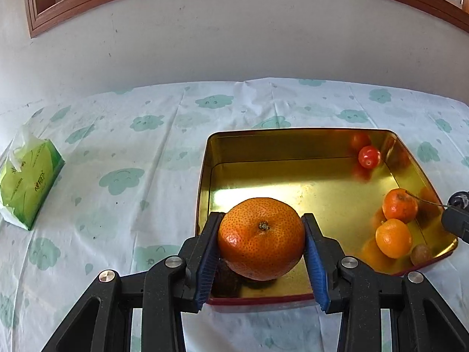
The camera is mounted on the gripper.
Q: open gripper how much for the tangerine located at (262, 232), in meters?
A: Around 0.039 m.
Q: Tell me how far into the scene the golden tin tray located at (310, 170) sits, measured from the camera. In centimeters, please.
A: Around 27.9 cm.
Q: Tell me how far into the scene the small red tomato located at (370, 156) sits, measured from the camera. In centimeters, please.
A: Around 26.9 cm.
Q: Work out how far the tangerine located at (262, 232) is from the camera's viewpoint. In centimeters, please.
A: Around 9.4 cm.
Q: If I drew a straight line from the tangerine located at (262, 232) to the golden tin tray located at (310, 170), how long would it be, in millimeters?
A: Around 195 mm.
